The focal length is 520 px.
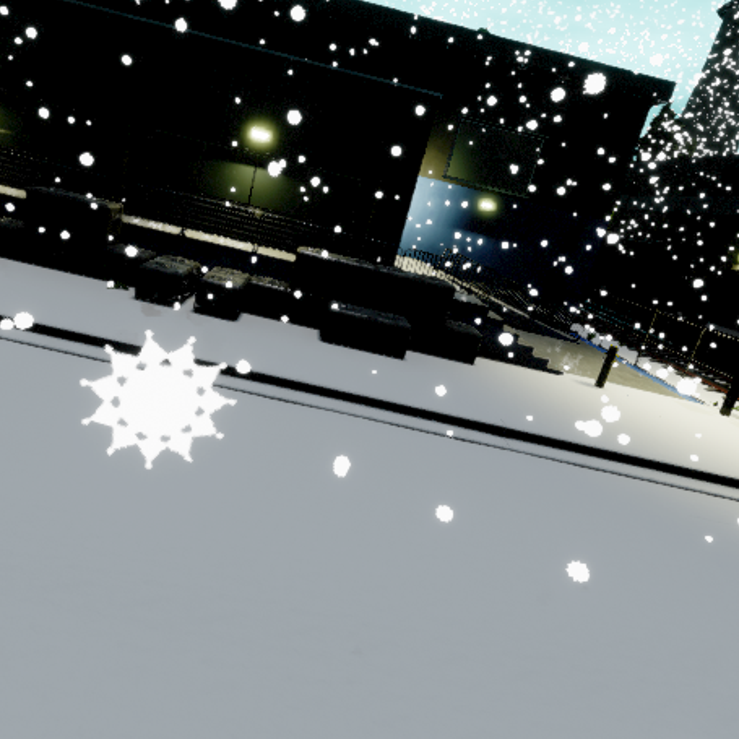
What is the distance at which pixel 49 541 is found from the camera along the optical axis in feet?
14.7

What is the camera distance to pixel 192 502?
5603 mm

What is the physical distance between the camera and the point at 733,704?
5349mm

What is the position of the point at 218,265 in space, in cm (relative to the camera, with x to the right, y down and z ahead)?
(-396, -273, 1298)

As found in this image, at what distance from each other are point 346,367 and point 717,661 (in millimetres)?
6765

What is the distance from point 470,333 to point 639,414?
14.0 feet

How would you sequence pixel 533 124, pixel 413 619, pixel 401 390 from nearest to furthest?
pixel 413 619, pixel 533 124, pixel 401 390

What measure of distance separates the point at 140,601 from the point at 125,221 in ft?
35.7

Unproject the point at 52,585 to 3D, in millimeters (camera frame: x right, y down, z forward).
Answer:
(-2556, 1723, 4101)

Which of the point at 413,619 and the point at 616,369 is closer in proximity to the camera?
the point at 413,619

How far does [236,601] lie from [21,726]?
5.62 ft

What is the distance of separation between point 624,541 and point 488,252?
17888mm

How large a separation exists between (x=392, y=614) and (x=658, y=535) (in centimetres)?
496

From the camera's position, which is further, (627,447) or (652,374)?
(652,374)

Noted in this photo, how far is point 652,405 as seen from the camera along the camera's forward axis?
14.5 m

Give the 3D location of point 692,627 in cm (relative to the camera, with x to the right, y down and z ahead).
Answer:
(339, 270, 626)

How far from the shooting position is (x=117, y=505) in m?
5.18

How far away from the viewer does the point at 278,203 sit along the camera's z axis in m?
14.3

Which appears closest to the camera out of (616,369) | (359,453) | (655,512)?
(359,453)

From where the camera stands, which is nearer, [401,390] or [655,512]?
[655,512]

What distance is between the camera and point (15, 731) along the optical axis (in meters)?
3.12

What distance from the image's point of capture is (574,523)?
7702 mm

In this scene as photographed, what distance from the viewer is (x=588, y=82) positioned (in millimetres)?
4831
